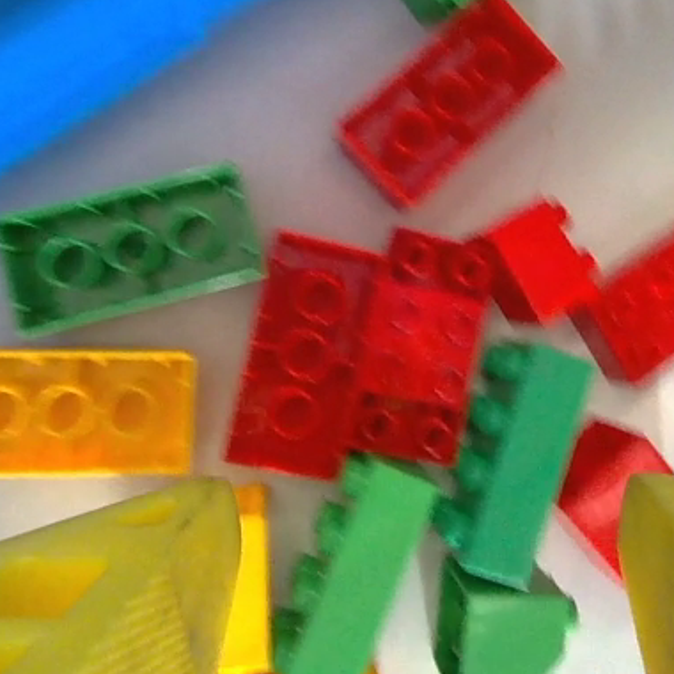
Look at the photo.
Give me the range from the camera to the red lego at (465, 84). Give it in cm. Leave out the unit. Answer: 20.4
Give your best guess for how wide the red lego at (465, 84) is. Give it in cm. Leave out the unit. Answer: 2.9
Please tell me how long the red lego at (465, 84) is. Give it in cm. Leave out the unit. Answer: 6.6
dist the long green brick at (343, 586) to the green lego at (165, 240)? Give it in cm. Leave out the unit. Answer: 10.2
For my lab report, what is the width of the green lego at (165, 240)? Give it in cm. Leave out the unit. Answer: 3.2
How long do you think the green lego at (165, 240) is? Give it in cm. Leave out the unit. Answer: 6.3
